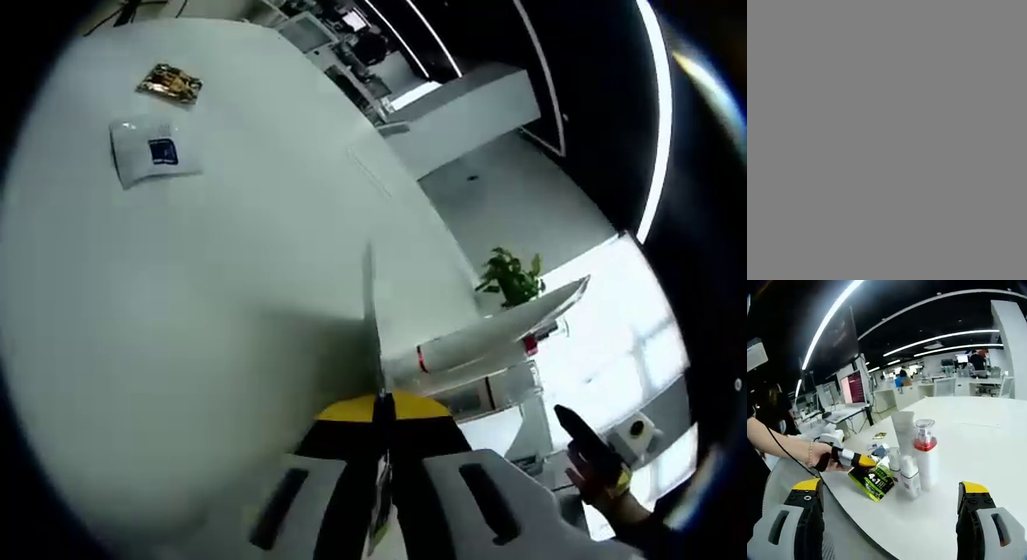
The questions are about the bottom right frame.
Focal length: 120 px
**Question:** For this image, determine the depth of the flat green packet at (874,482).
**Answer:** 28.8 centimeters

**Question:** For this image, determine the depth of the red collar at (925,445).
**Answer:** 21.4 centimeters

**Question:** For this image, determine the depth of the tall white tube at (903,427).
**Answer:** 24.8 centimeters

**Question:** For this image, determine the depth of the spot at pixel (815,454).
**Answer:** 29.0 centimeters

**Question:** For this image, determine the depth of the spot at pixel (886,510).
**Answer:** 22.2 centimeters

**Question:** For this image, determine the depth of the spot at pixel (932,491).
**Answer:** 24.0 centimeters

**Question:** If you stretched a string from the tall white tube at (903,427) straight to the spot at pixel (886,510), how long would it be?
**Answer:** 19.3 centimeters

